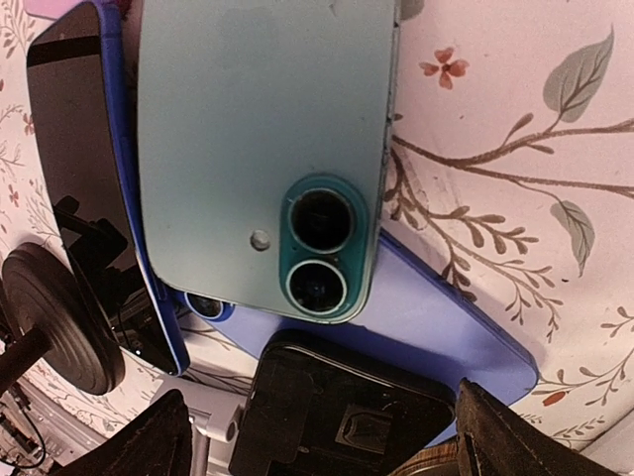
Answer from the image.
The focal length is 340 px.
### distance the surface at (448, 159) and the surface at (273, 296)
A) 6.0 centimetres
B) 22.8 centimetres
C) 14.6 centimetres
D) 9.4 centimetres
A

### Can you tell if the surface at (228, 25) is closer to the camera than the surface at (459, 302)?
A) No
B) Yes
B

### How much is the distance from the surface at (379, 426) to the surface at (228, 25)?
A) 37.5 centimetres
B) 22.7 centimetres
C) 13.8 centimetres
C

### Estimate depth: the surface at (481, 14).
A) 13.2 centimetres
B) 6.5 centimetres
B

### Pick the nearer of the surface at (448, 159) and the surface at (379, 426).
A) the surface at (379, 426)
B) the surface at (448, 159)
B

